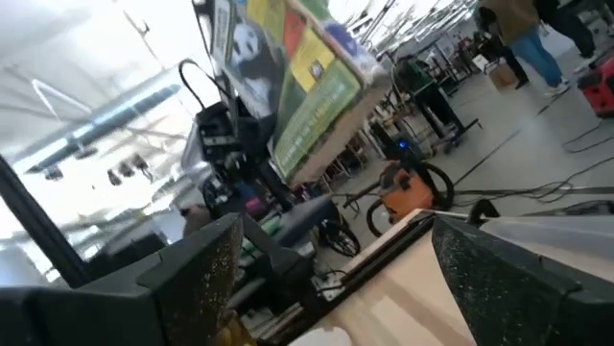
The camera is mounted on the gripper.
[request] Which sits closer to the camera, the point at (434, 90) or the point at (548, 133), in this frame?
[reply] point at (548, 133)
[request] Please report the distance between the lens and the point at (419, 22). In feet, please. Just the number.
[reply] 17.1
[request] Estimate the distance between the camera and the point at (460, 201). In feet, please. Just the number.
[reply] 10.4
